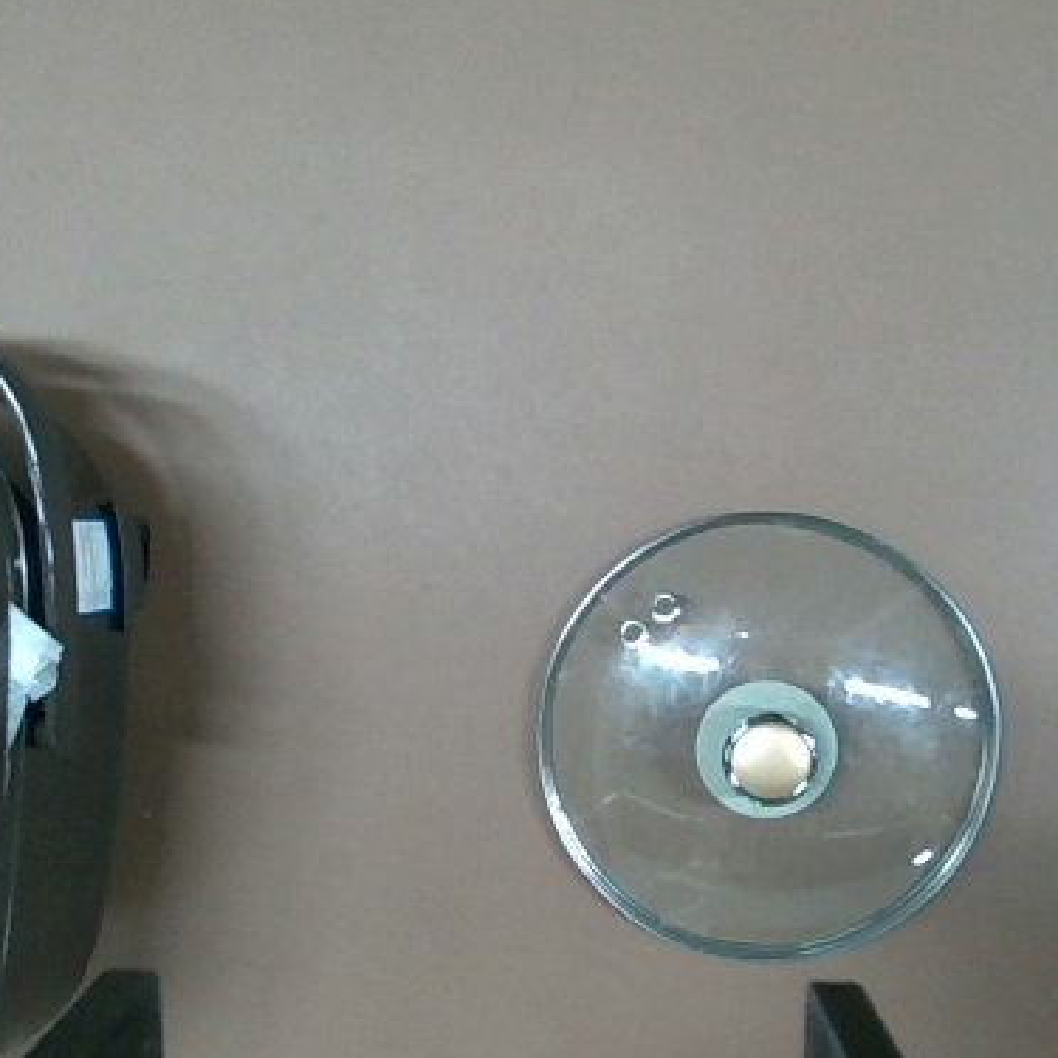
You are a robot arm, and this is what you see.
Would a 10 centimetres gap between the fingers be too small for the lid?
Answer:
yes
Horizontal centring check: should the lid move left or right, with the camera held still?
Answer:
left
